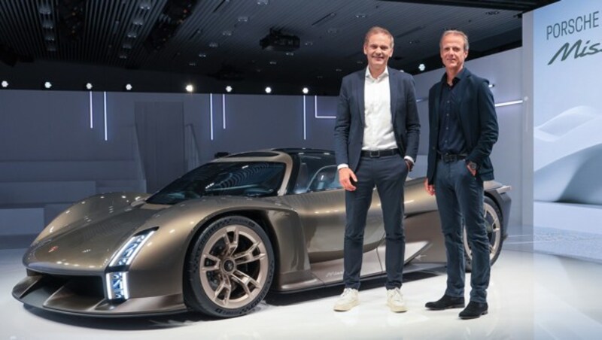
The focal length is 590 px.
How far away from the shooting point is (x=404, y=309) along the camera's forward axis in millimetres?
3248

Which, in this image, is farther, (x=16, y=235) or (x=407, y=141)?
(x=16, y=235)

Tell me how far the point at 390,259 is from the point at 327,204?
1.71ft

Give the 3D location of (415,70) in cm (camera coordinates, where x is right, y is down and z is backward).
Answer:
(275, -239, -1412)

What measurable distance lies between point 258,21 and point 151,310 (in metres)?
7.54

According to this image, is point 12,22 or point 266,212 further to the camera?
point 12,22

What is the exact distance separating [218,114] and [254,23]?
4.21 meters

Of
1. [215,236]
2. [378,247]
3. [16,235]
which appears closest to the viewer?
[215,236]

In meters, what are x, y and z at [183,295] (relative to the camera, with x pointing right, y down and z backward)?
(-0.60, 0.65, -3.03)

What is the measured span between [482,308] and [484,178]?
69 centimetres

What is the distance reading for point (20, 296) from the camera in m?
3.22

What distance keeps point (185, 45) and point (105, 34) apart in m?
1.61

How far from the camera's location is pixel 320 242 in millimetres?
3482

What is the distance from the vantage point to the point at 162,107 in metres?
13.6

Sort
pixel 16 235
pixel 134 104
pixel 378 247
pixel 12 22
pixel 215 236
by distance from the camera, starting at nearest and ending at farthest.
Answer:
pixel 215 236, pixel 378 247, pixel 16 235, pixel 12 22, pixel 134 104

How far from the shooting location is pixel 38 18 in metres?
9.53

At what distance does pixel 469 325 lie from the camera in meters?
2.98

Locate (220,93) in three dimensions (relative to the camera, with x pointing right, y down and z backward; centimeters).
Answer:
(-204, -194, -1498)

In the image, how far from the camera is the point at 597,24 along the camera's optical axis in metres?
6.89

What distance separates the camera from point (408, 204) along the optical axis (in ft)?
12.9

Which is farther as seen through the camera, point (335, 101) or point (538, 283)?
point (335, 101)

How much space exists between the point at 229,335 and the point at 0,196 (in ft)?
27.2

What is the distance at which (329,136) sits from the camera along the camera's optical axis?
587 inches
